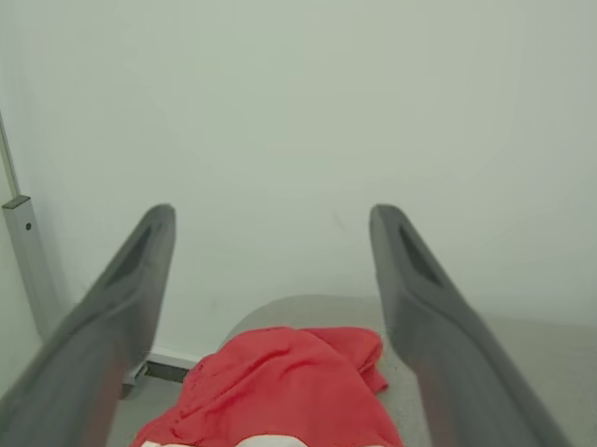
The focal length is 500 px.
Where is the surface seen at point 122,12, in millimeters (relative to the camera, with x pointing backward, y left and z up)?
(-621, 230, 279)

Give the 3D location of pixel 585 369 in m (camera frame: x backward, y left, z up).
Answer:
(-0.417, -0.237, -0.121)

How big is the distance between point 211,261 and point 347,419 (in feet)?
1.388

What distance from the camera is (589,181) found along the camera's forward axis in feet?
1.825

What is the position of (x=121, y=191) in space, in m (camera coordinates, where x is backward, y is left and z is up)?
(-0.736, 0.268, 0.050)

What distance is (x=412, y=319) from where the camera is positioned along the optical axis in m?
0.080

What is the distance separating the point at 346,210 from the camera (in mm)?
648

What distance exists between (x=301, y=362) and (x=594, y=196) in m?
0.398

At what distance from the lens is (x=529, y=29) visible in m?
0.514

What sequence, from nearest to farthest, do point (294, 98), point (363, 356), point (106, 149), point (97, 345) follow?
point (97, 345) < point (363, 356) < point (294, 98) < point (106, 149)

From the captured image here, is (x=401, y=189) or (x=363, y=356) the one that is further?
(x=401, y=189)

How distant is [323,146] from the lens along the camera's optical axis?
62.2cm

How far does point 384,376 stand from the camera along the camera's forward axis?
0.416m

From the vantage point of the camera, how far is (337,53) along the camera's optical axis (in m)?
0.574

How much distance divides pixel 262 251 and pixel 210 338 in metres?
0.197

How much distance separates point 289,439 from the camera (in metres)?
0.323

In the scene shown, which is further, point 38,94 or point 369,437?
point 38,94

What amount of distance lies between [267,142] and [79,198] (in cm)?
34.0

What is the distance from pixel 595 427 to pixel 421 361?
0.363 meters

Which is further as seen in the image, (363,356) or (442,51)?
(442,51)

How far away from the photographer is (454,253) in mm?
631

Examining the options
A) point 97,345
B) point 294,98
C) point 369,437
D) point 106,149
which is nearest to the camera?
point 97,345

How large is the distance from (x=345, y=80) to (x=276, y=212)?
20.2cm
